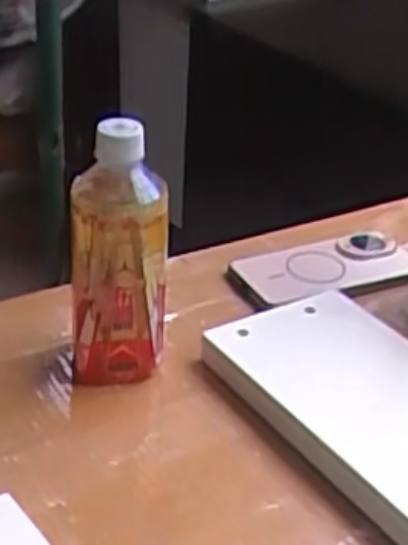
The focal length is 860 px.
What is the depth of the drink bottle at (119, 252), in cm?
59.3
